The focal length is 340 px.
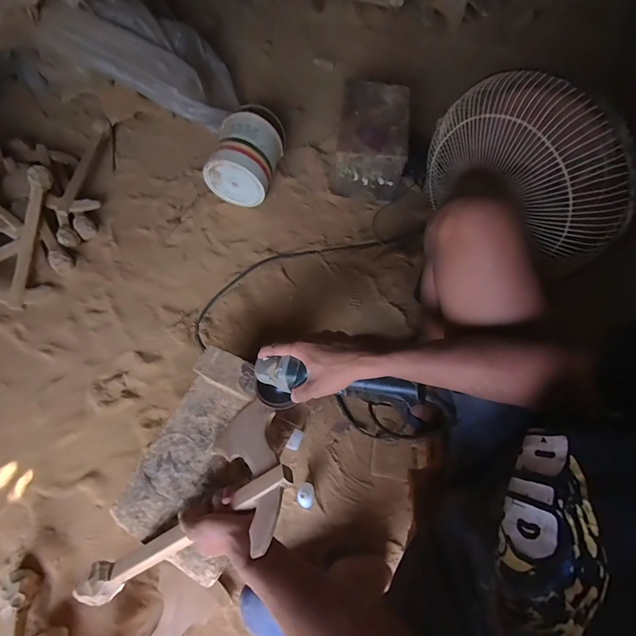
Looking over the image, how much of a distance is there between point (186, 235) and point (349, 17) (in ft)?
3.37

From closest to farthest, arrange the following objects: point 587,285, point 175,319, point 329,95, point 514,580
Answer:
point 514,580 → point 587,285 → point 175,319 → point 329,95

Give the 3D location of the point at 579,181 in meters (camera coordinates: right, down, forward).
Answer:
(0.344, -0.179, 0.443)

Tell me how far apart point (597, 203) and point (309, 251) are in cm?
65.5

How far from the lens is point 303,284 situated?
92.5cm

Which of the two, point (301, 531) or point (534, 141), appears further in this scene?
point (301, 531)

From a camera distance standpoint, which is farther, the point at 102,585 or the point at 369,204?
the point at 369,204

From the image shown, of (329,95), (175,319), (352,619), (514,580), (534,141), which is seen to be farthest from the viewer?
(329,95)

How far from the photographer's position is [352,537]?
665mm

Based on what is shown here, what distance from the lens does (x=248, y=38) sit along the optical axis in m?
1.24

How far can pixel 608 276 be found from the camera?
0.55 meters

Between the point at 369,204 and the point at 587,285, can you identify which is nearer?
the point at 587,285

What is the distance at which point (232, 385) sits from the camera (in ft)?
2.05

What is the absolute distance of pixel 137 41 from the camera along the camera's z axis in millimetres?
928

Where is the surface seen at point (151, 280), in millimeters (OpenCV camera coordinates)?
(-445, -101, 902)

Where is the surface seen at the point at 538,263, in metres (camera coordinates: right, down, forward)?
(0.393, -0.097, 0.601)

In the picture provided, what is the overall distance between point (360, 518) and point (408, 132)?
0.98m

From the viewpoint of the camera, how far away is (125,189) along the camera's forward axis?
1.01 m

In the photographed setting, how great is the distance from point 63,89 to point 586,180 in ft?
4.60

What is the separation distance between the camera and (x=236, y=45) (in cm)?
124.8

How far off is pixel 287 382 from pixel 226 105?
103.5 cm

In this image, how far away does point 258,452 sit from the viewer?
1.692ft

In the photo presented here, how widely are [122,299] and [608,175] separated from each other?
990 millimetres
